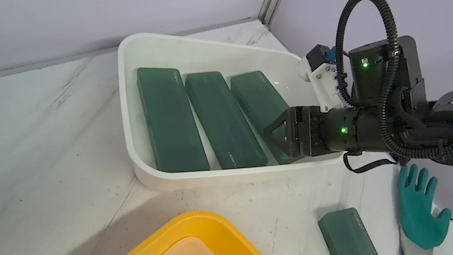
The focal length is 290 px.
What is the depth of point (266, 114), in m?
0.53
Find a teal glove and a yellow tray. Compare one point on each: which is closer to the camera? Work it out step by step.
Teal glove: at (425, 229), depth ≈ 55.6 cm
Yellow tray: at (205, 225), depth ≈ 34.5 cm
Comparison: 34.5 < 55.6
Closer: yellow tray
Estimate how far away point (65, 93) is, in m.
0.43
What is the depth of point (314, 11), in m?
0.72
